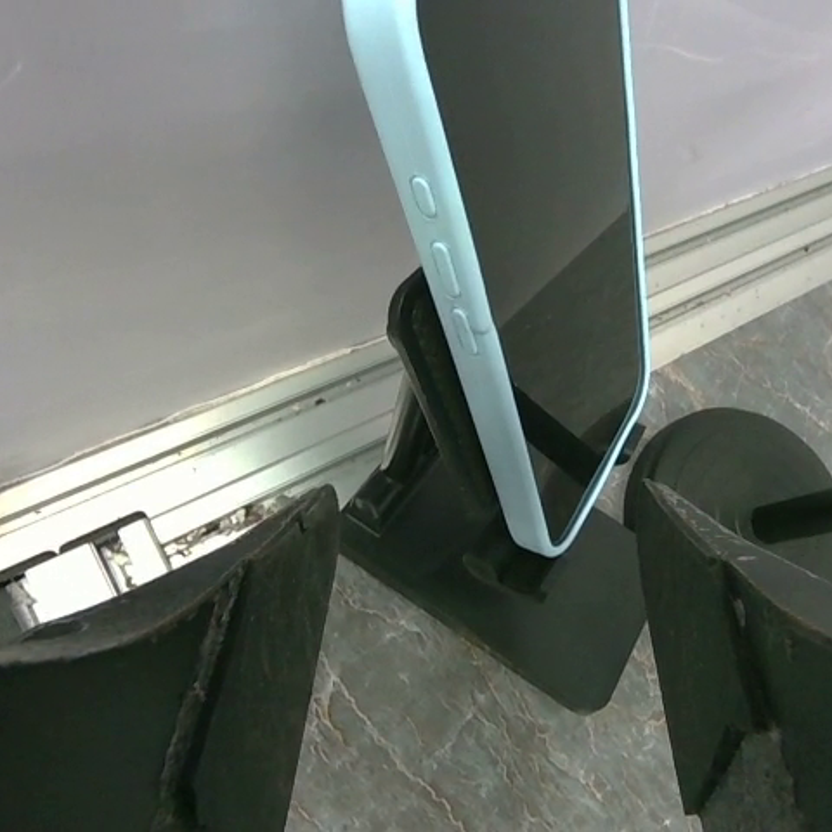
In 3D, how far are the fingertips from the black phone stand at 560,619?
109 mm
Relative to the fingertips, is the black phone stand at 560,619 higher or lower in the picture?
lower
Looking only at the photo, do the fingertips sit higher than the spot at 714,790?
yes
